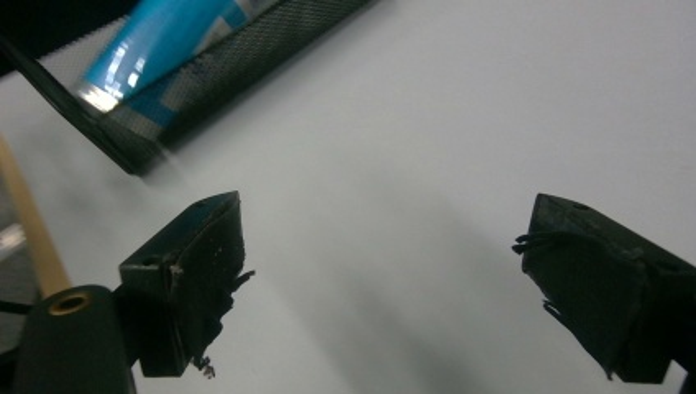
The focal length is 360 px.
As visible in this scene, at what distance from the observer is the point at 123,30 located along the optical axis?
24.3 cm

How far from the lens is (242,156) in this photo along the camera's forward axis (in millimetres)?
271

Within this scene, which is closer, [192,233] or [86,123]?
[192,233]

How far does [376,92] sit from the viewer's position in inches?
11.31

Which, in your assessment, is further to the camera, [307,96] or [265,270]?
[307,96]

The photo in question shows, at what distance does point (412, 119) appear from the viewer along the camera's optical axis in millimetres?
266

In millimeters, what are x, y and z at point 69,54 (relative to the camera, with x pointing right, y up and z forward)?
(-306, 156, 390)

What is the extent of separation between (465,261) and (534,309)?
0.04m

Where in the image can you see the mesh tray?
[248,56]

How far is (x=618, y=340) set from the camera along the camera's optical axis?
0.220 feet

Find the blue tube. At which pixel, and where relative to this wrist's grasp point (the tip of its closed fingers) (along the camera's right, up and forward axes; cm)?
(155, 40), offset (-14.0, 11.3, 12.9)

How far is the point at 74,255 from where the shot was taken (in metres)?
0.24

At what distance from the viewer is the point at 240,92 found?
0.31 meters

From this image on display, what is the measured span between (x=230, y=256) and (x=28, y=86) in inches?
17.60

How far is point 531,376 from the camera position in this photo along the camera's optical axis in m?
0.17

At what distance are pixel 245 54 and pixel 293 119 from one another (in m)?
0.06

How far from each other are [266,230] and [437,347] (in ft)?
0.40

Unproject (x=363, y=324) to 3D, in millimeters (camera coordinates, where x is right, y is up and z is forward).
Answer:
(9, -68, 190)

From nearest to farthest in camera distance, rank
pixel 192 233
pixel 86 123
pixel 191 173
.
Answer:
pixel 192 233 < pixel 86 123 < pixel 191 173
